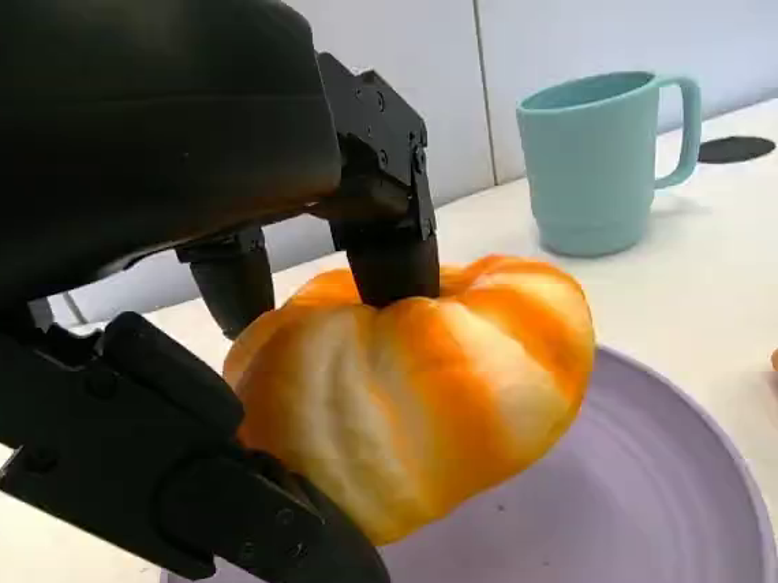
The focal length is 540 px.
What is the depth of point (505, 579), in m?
0.18
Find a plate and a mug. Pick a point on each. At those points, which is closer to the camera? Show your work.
Plate: pixel (631, 545), depth ≈ 17.8 cm
Mug: pixel (588, 130), depth ≈ 30.8 cm
Compare the depths: 17.8 < 30.8
Answer: plate
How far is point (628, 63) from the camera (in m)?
0.47
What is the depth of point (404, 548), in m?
0.20
